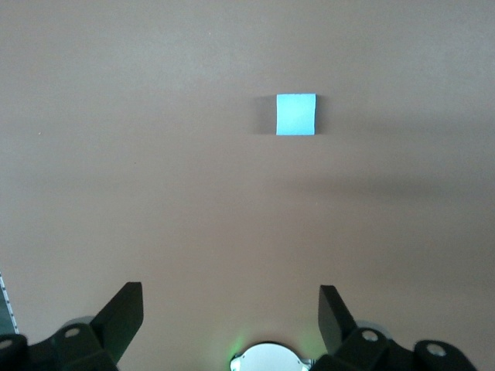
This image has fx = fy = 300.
the light blue block located at (296, 108) side relative to gripper (left/right): Right
EE vertical move in image to aim at the light blue block located at (296, 108): Up
axial distance tip to the light blue block located at (296, 108): 30.5 centimetres
